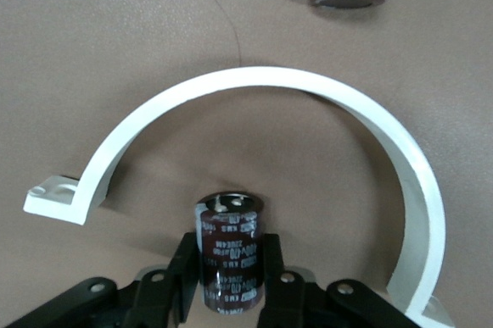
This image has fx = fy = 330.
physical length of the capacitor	5.2 centimetres
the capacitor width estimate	2.7 centimetres
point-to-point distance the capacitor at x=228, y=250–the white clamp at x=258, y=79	7.1 centimetres
